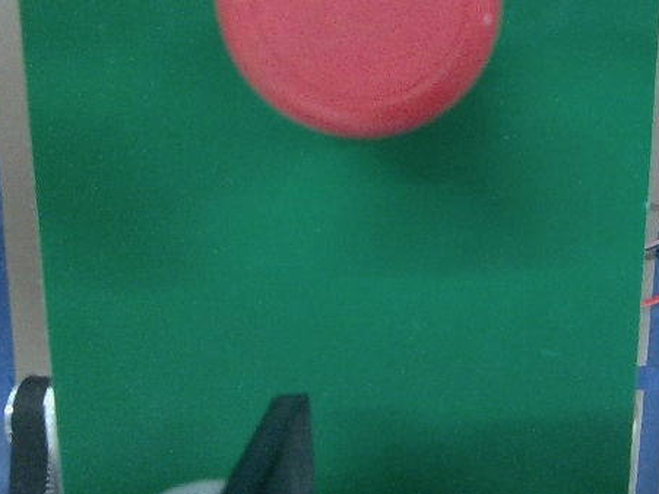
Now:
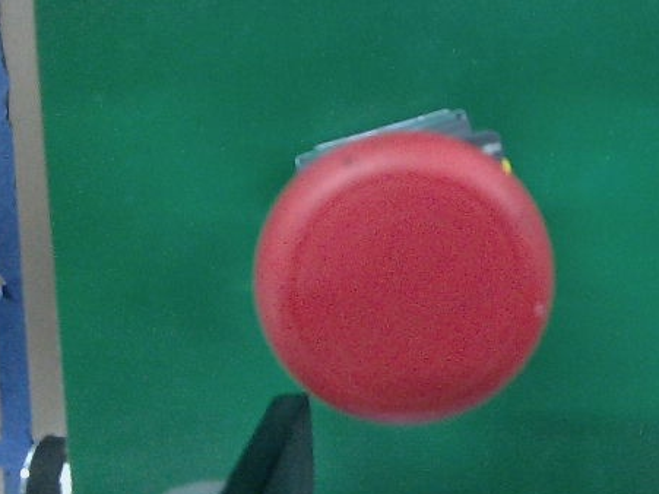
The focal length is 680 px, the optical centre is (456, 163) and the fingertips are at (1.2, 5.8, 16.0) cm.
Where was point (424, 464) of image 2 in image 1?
[399, 404]
